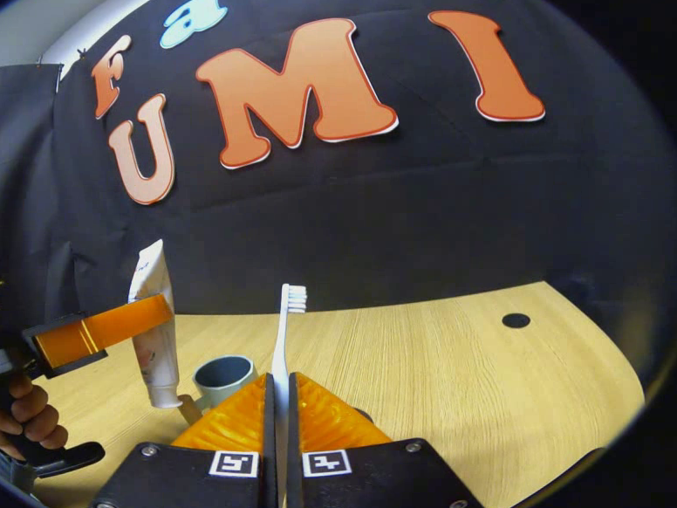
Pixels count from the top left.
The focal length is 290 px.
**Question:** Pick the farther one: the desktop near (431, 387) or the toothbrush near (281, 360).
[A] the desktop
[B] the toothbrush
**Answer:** [A]

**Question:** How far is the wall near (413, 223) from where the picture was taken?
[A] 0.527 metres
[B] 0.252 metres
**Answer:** [A]

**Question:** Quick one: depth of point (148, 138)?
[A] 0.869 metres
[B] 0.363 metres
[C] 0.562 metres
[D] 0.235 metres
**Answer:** [C]

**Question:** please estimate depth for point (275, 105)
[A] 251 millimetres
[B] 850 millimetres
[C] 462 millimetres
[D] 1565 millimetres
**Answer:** [C]

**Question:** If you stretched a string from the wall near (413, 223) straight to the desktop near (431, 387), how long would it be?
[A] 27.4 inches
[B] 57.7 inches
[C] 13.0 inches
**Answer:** [C]

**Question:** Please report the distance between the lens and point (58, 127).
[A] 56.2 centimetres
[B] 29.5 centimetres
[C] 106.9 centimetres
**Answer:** [A]

